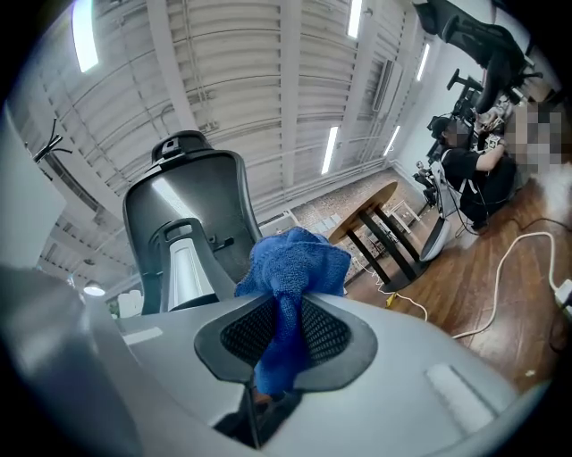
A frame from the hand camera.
Estimate the camera's range to pixel x=340, y=147. Report lengths in inches. A rough figure will do. Answer: 131
I'd like the distance from the camera to pixel x=282, y=318. Report lengths in inches. A rough figure will do. Answer: 4
Which is nearer to the camera, would you say: pixel x=309, y=320 or pixel x=268, y=138? Answer: pixel x=309, y=320
How far is pixel x=293, y=311 from where the picture was taken? Report lengths in inches. A rough figure will do. Answer: 4
